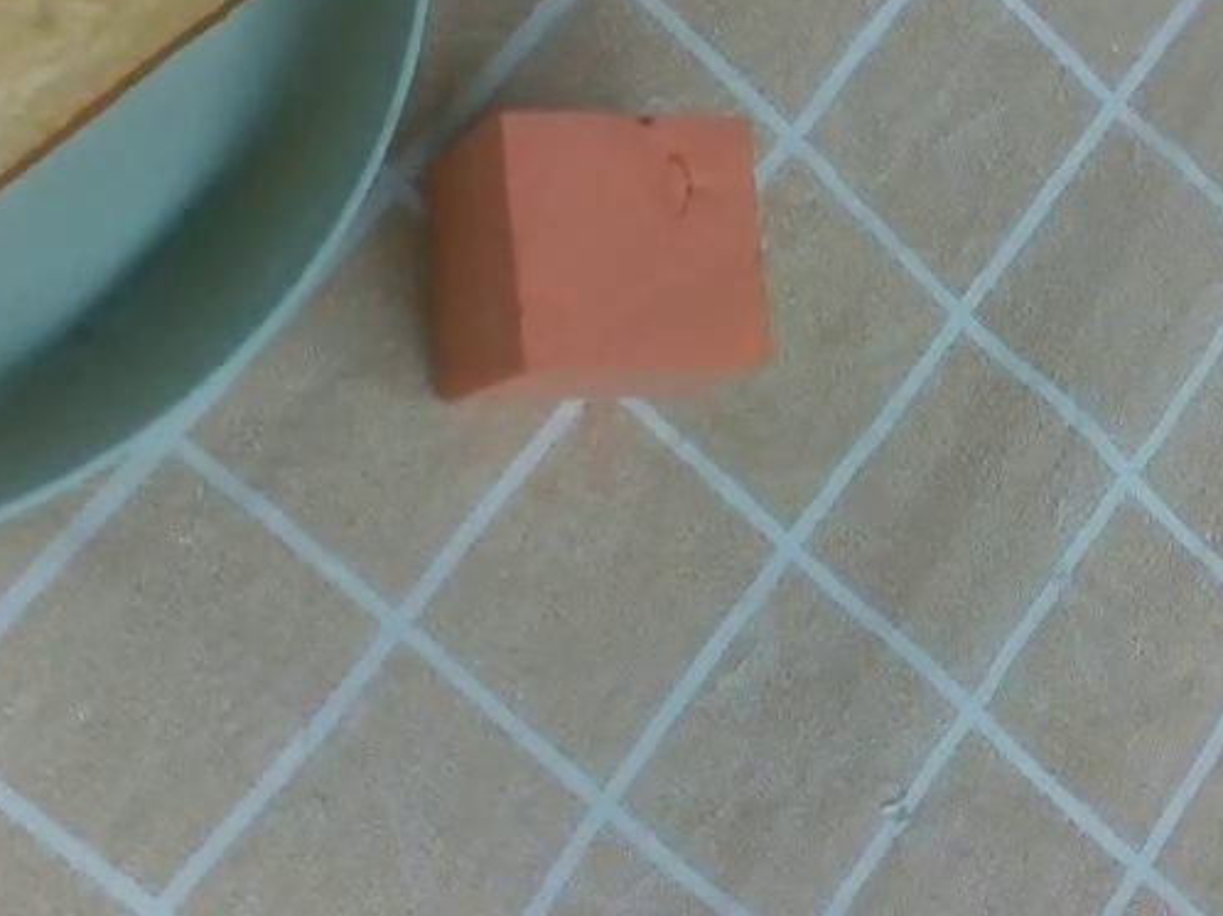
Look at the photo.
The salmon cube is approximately 4.5 centimetres in width.
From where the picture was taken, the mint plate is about 29.5 centimetres away.
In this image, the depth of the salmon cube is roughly 28.9 centimetres.
